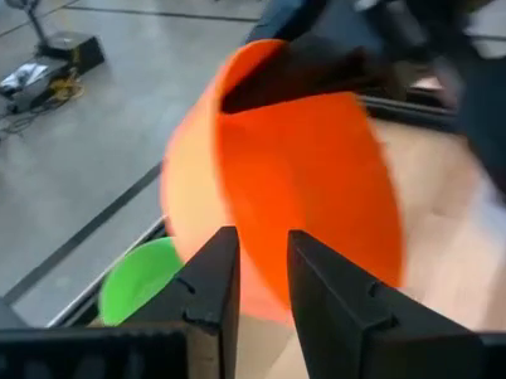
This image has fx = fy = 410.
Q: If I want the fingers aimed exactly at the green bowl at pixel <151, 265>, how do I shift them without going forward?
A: left 9.4 centimetres / down 18.4 centimetres
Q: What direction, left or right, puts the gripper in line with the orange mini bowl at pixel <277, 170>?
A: right
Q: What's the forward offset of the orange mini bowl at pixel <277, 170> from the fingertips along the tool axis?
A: 11.1 centimetres
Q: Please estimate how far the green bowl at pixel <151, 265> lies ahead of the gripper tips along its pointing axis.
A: 28.0 centimetres
